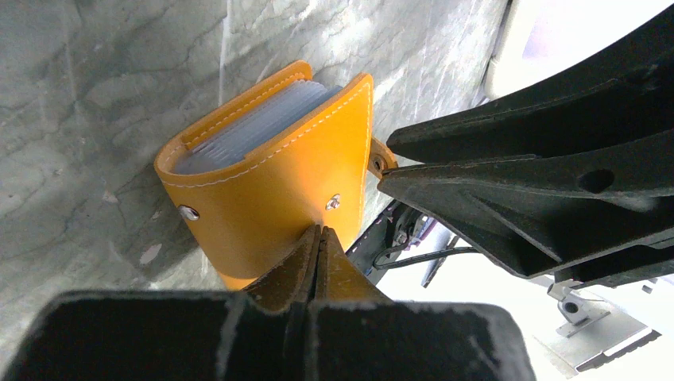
Which direction, left or right, aligns the end effector with the card holder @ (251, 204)?
A) left
B) right
Answer:
A
